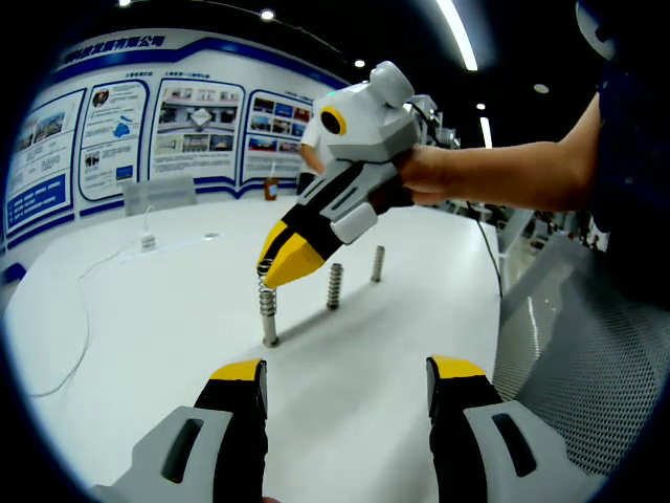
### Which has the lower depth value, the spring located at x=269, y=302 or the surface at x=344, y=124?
the surface at x=344, y=124

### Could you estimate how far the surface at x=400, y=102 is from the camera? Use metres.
0.131m

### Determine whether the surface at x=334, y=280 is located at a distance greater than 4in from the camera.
yep

